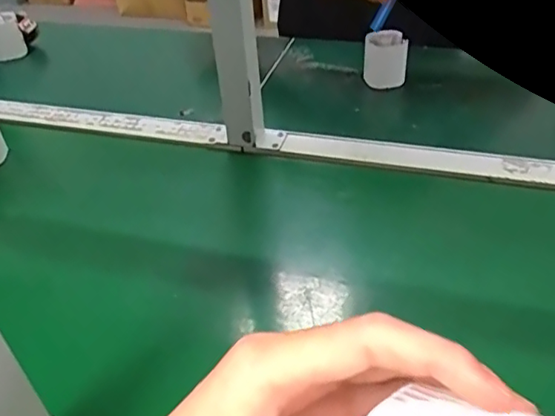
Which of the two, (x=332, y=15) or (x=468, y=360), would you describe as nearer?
(x=468, y=360)

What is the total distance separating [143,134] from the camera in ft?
2.46

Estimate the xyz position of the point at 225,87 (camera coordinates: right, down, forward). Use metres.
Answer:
(-0.062, -0.143, 0.652)

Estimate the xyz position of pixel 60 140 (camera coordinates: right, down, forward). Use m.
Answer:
(-0.297, -0.092, 0.756)

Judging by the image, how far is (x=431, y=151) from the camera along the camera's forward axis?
2.160ft

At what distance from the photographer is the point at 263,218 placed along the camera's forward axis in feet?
2.04

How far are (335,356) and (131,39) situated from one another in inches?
40.27

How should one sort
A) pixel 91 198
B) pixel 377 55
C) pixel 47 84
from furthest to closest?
pixel 47 84, pixel 377 55, pixel 91 198

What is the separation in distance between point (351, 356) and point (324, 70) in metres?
0.73

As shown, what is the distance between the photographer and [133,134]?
749 mm

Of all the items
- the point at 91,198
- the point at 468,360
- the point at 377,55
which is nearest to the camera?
the point at 468,360

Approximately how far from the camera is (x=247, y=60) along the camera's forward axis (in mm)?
631

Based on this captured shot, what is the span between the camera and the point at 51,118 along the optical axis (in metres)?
0.80

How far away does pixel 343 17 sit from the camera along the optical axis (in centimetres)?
112.9

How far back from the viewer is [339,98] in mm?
787

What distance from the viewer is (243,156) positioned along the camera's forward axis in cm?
70.6

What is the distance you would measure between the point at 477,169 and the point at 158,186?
0.38m

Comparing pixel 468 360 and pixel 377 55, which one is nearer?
pixel 468 360

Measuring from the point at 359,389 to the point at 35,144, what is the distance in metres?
0.68

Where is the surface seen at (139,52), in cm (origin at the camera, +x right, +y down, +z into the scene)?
(-27.3, -30.6, 108.7)

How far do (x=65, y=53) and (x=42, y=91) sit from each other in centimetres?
8.3

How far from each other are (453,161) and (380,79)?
20.1 centimetres

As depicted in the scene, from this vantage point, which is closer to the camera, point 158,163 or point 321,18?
point 158,163
